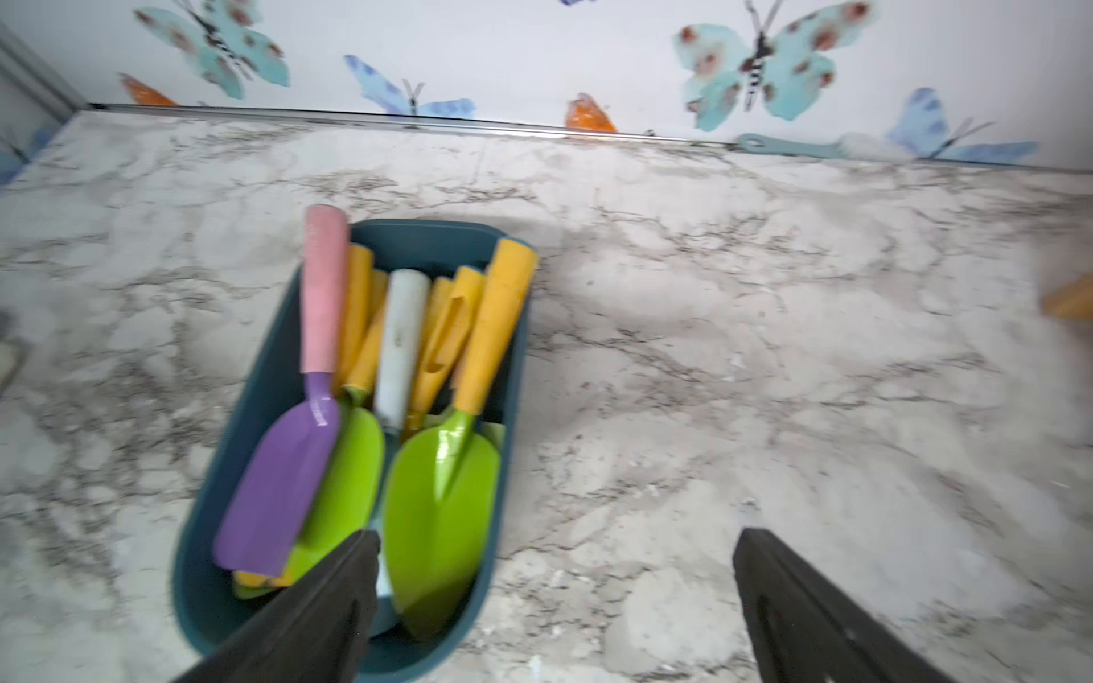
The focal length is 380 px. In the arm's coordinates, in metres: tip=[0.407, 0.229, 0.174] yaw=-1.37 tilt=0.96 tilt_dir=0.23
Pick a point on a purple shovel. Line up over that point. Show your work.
Purple shovel: pixel (271, 501)
Where the gripper would land: (562, 560)
Offset right in the image ≈ -0.153 m
Offset up in the image ≈ 0.024 m
Image right, in the arm's axes = (cos(yaw), sin(yaw)) = (cos(-1.37), sin(-1.37)) = (0.199, -0.980)
Image up, in the arm's axes = (-sin(yaw), cos(yaw)) = (0.980, 0.199)
Move = offset right × image right + offset up × image up = -0.153 × (0.199, -0.980) + 0.024 × (0.980, 0.199) = (-0.007, 0.155) m
Target = tip + move = (0.407, 0.229) + (-0.007, 0.155) = (0.400, 0.384) m
Distance to move = √((-0.007)² + 0.155²) = 0.155 m
Lined up to begin with (within 0.02 m)? 0.155 ≥ 0.02, so no
